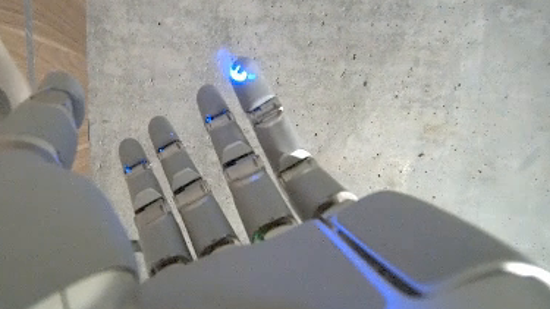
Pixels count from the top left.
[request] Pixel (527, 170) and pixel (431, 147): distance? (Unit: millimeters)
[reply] 211 mm
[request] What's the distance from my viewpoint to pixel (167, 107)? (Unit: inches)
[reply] About 26.6 in from the camera.
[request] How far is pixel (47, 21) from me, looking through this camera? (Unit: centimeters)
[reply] It's 45.2 cm away.
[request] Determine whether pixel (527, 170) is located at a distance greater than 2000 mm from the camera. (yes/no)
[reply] No
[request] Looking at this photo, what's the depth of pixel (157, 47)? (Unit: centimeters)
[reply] It's about 65.5 cm away.
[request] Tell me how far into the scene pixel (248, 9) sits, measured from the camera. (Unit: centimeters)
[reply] Roughly 68.5 cm from the viewpoint.
